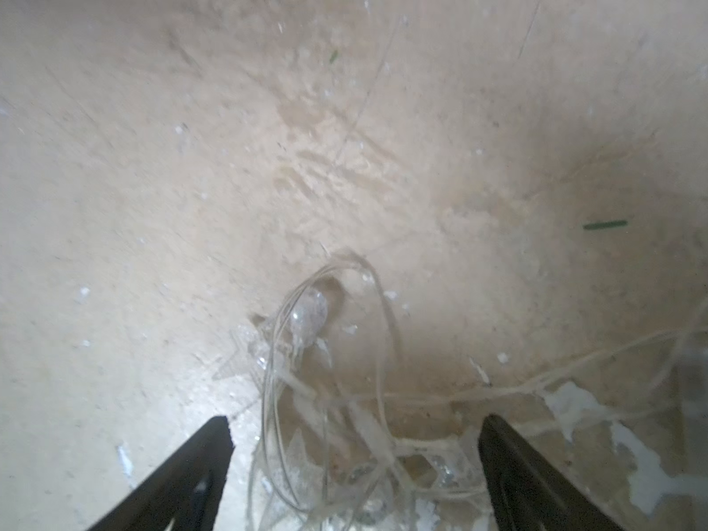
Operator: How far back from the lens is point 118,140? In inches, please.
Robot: 5.3 inches
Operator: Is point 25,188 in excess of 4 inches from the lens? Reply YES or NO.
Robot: YES
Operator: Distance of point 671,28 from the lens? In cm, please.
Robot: 11.9 centimetres
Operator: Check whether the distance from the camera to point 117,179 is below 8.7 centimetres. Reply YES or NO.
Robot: NO
